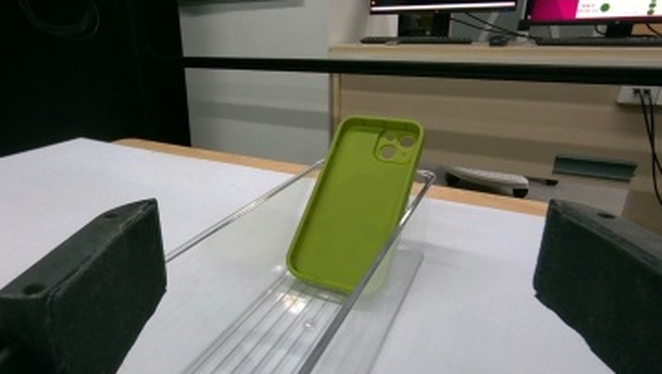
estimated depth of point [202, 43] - 66.0 in
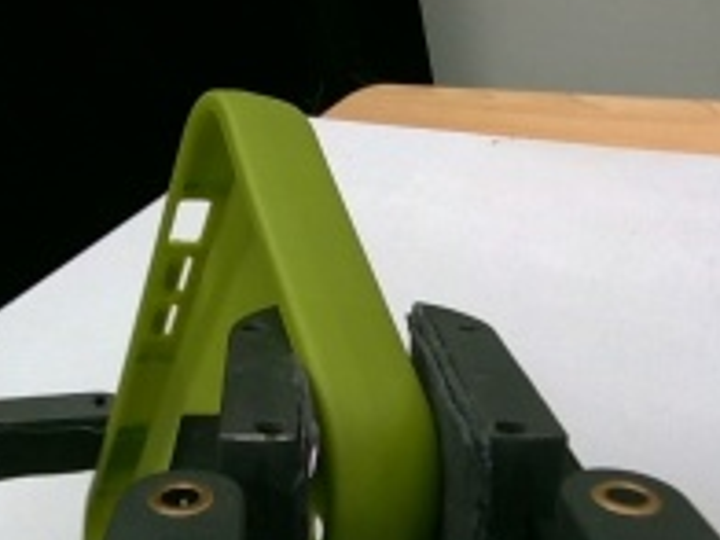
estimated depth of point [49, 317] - 18.0 in
